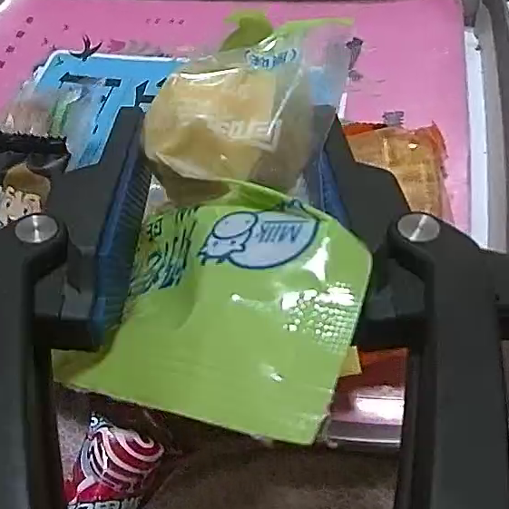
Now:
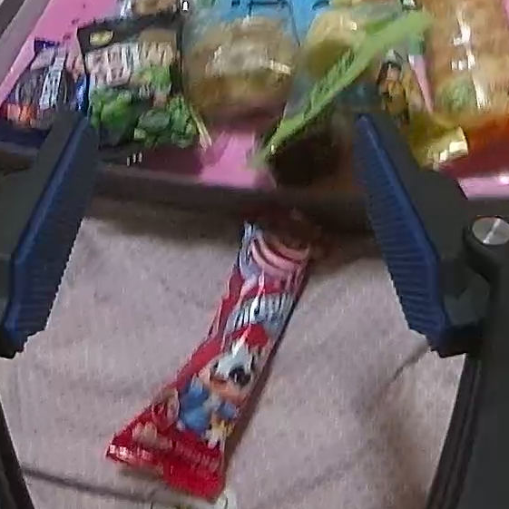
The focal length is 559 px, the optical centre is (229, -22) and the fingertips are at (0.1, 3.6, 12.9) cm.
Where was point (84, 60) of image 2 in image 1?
out of view
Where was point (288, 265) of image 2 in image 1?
[135, 468]
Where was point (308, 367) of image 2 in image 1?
out of view
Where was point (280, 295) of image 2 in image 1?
[120, 500]
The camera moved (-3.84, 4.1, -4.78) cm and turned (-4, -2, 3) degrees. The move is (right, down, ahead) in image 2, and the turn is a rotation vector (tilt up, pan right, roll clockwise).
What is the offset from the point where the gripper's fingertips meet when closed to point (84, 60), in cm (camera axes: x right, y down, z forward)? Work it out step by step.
In image 1: out of view, so can't triangulate
Depth: about 25.1 cm
Right of the camera: about -6.7 cm
Down from the camera: about 3.8 cm
Offset = (right, down, depth) - fingertips = (-6.7, 3.8, 25.1) - (0.1, 3.6, 12.9) = (-6.8, 0.2, 12.2) cm
Between the fingers? no
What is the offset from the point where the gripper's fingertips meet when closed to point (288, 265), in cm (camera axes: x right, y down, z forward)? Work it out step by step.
In image 1: (135, 468)
Lens distortion: too large to triangulate
Depth: about 18.0 cm
Right of the camera: about 2.1 cm
Down from the camera: about 10.3 cm
Offset = (right, down, depth) - fingertips = (2.1, 10.3, 18.0) - (0.1, 3.6, 12.9) = (2.0, 6.7, 5.1) cm
Between the fingers? no
